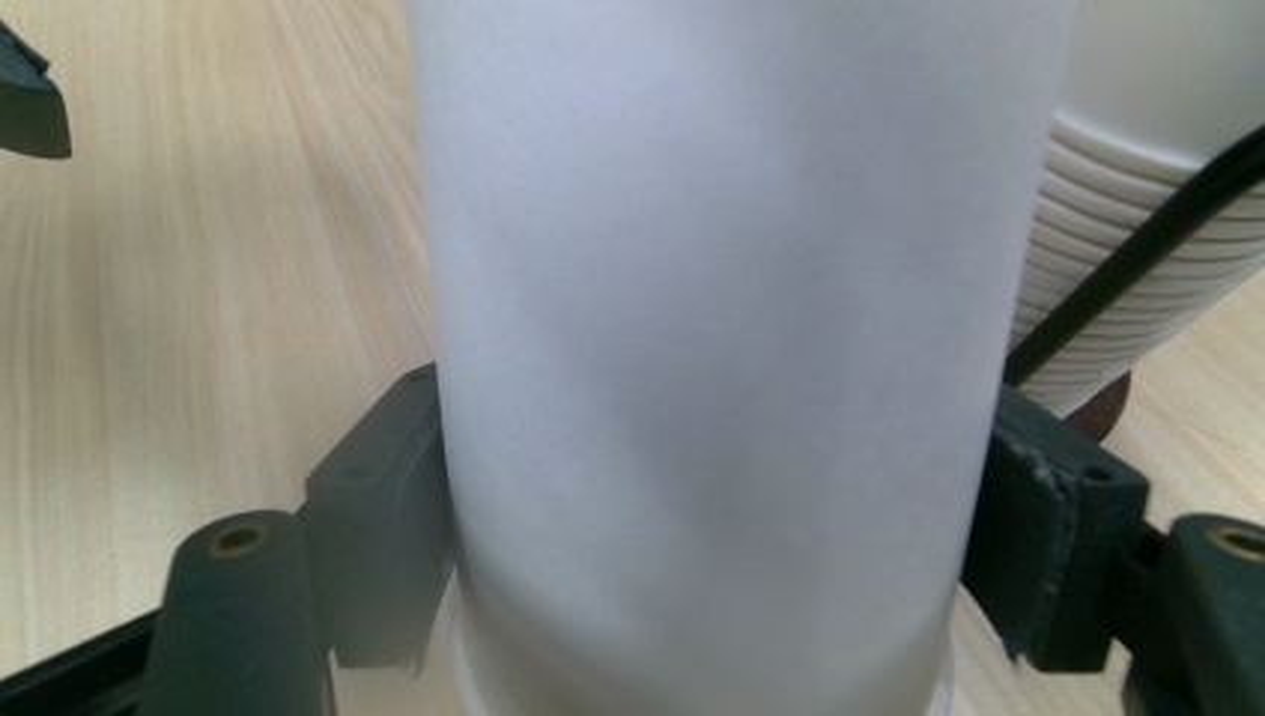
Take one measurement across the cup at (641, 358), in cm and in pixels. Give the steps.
Actual size ≈ 5.6 cm
Edges: (440, 358), (1003, 358)
Size in pixels = 1003 - 440 = 563 px
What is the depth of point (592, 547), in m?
0.06
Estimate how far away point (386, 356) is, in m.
0.22
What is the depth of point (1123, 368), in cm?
15.0
